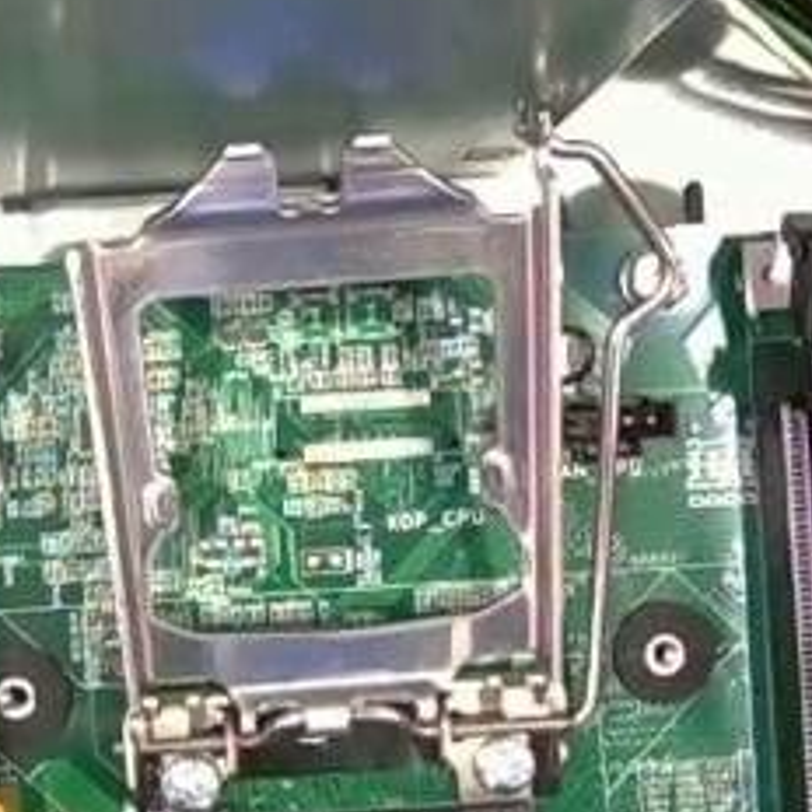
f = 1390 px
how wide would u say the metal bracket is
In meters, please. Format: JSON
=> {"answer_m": 0.048}
